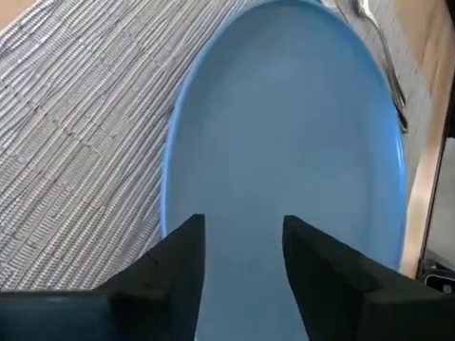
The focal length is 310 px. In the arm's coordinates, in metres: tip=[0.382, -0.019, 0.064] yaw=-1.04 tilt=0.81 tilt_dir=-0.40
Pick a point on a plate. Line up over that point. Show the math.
Plate: at (291, 162)
Where the gripper would land: (159, 222)
Offset right in the image ≈ 0.101 m
Offset up in the image ≈ 0.038 m
Image right, in the arm's axes = (cos(yaw), sin(yaw)) = (cos(-1.04), sin(-1.04)) = (0.506, -0.862)
Image up, in the arm's axes = (-sin(yaw), cos(yaw)) = (0.862, 0.506)
Move = offset right × image right + offset up × image up = 0.101 × (0.506, -0.862) + 0.038 × (0.862, 0.506) = (0.084, -0.068) m
New position = tip + move = (0.382, -0.019) + (0.084, -0.068) = (0.466, -0.087) m
Length of the move = √(0.084² + (-0.068)²) = 0.108 m
Lined up to begin with (within 0.02 m)? 0.108 ≥ 0.02, so no
